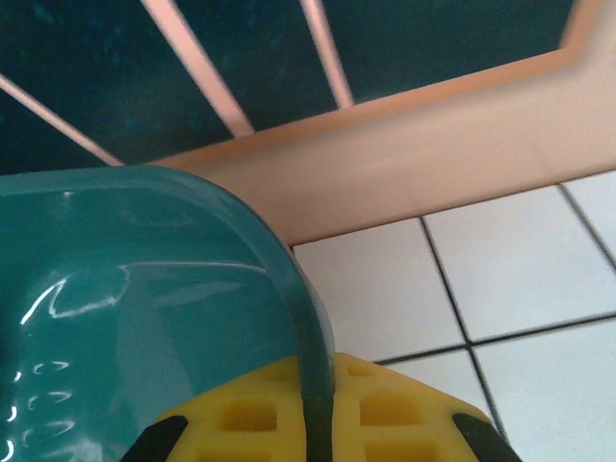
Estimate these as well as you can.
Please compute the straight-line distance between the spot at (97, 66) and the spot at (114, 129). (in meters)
0.033 meters
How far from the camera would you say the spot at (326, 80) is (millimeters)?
180 millimeters
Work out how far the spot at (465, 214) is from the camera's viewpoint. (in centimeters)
27.3 centimeters
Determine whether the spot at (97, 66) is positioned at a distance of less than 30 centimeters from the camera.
yes
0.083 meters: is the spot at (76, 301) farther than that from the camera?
yes
